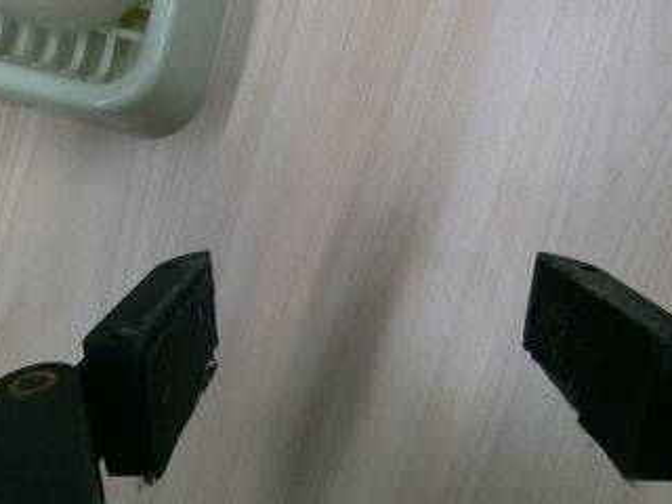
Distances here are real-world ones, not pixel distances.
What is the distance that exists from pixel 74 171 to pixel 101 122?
25 millimetres

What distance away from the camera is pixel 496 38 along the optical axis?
150 millimetres

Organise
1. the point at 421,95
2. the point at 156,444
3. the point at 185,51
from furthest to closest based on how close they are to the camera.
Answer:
the point at 421,95 > the point at 185,51 > the point at 156,444

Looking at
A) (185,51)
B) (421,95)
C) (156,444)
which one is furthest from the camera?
(421,95)

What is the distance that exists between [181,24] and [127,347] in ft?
0.320

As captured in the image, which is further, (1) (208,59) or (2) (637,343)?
(1) (208,59)

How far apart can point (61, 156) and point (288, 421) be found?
0.397 feet

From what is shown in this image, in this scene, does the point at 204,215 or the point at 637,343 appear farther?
the point at 204,215

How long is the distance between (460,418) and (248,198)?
0.350 ft

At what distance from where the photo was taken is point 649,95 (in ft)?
0.494

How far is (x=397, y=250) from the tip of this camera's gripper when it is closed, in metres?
0.045

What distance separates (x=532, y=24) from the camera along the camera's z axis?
149 mm

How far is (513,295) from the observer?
15.6 cm

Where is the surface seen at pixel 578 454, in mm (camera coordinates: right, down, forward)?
(86, 72, 161)

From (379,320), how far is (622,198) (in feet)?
0.301

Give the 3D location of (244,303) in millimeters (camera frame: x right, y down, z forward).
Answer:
(-32, 18, 158)

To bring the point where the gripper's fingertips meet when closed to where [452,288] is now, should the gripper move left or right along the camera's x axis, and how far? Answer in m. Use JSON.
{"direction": "right", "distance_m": 0.031}

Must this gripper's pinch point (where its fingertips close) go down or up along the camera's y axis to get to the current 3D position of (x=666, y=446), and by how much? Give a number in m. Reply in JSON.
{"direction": "down", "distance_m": 0.022}

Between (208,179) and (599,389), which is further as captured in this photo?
(208,179)

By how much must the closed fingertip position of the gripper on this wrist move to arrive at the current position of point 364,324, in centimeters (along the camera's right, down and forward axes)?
(0.1, 1.8, 4.5)

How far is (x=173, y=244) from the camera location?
0.515ft

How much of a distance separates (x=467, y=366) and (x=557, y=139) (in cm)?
8.3

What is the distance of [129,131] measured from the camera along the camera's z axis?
14.6 cm

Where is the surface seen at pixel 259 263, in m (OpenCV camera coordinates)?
(-0.026, 0.004, 0.157)

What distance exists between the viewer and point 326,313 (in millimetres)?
158

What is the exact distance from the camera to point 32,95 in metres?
0.123

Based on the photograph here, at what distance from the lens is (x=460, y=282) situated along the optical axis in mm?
156
